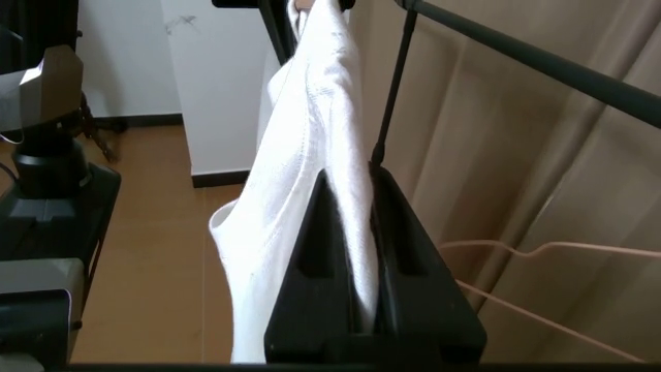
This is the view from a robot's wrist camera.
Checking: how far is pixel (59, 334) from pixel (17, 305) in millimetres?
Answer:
approx. 63 millimeters
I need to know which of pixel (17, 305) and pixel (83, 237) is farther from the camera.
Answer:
pixel (83, 237)
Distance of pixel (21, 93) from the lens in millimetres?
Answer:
approx. 366 millimeters
